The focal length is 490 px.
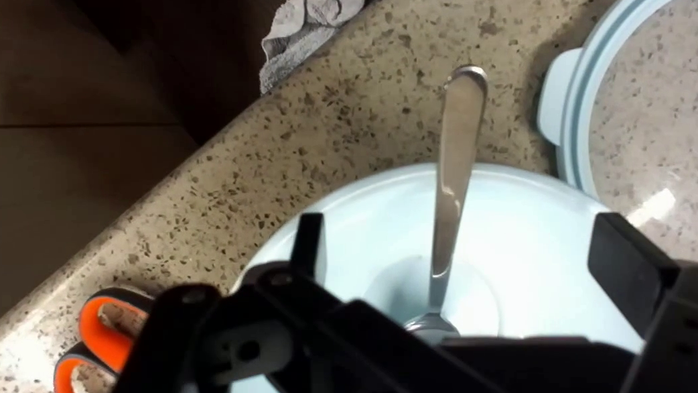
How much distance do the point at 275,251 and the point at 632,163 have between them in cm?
18.6

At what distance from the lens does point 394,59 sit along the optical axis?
9.49 inches

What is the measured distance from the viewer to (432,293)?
0.689 ft

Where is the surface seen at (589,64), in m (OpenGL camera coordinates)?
(0.115, 0.063, -0.228)

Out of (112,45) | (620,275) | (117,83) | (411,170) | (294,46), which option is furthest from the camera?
(112,45)

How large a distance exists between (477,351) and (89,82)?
819mm

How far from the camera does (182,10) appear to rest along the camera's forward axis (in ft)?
3.50

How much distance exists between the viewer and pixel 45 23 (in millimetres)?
782

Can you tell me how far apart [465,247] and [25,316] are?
0.23 meters

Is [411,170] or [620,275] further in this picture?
[411,170]

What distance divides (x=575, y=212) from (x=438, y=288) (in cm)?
6.4

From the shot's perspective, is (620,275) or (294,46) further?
(294,46)

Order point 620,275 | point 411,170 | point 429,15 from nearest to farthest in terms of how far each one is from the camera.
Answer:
1. point 620,275
2. point 411,170
3. point 429,15

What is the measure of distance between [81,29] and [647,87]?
94.4 cm

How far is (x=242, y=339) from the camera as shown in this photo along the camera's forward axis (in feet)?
0.38

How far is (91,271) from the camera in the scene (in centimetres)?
26.0

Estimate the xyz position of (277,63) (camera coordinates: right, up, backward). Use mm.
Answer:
(-48, 90, -331)

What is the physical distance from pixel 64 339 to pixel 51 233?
9.03 inches

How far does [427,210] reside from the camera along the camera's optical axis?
19.9 centimetres

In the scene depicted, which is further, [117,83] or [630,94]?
[117,83]

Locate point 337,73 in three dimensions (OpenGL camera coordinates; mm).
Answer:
(-5, 61, -243)

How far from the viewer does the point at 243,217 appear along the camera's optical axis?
25.4 cm

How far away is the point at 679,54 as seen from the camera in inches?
9.30
